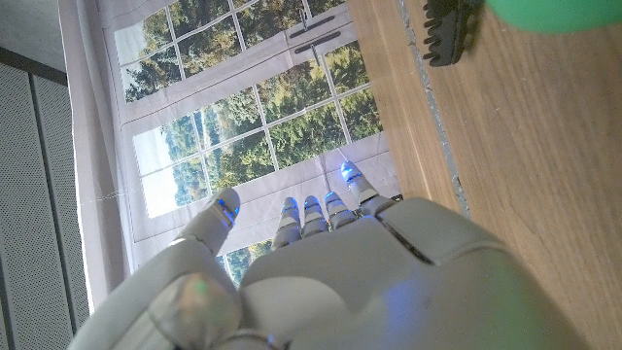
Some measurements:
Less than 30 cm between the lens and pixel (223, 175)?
no
